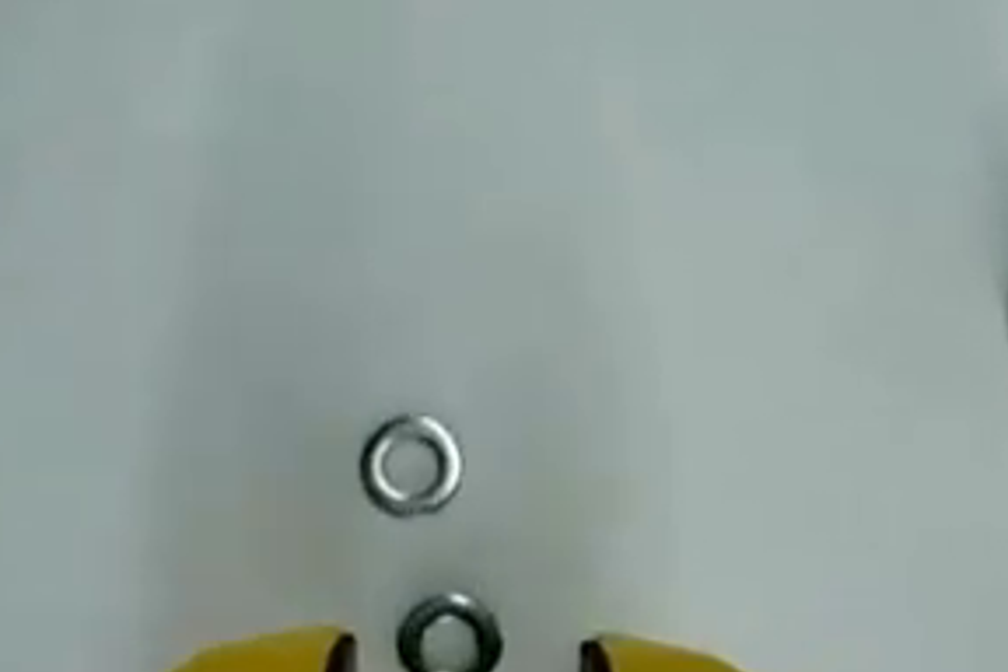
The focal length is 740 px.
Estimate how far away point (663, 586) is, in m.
0.132
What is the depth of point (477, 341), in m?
0.148
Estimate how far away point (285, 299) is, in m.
0.152
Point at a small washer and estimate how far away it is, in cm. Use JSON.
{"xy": [460, 610], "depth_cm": 13.1}
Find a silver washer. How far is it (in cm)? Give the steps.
Location: (421, 435)
Edge pixels: (362, 467), (460, 467)
Size in the image = 460 - 362 = 98 px
True size ~ 1.9 cm
Distance from the camera = focal length * true size / size in the image = 740 * 1.9 / 98 = 14.3 cm
